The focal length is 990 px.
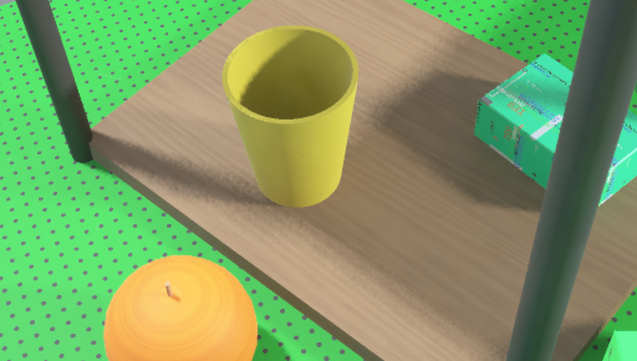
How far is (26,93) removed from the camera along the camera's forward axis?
0.67 metres

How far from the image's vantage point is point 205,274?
494 mm

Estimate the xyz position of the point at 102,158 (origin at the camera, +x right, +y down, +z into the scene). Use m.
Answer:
(-0.137, -0.014, 0.620)

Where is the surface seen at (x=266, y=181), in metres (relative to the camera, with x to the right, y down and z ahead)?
(-0.030, 0.000, 0.568)

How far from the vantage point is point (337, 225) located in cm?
57.5

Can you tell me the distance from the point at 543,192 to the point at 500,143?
1.50 inches

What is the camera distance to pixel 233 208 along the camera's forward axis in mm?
585

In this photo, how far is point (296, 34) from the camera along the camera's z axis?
55.4cm

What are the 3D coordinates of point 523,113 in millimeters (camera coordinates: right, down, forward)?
(118, -39, 578)

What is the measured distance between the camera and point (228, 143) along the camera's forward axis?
61.6cm

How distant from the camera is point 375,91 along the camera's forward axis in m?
0.64

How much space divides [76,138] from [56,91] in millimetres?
43

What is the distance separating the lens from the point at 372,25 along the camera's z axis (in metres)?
0.68

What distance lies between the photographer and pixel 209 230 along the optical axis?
57.5 centimetres
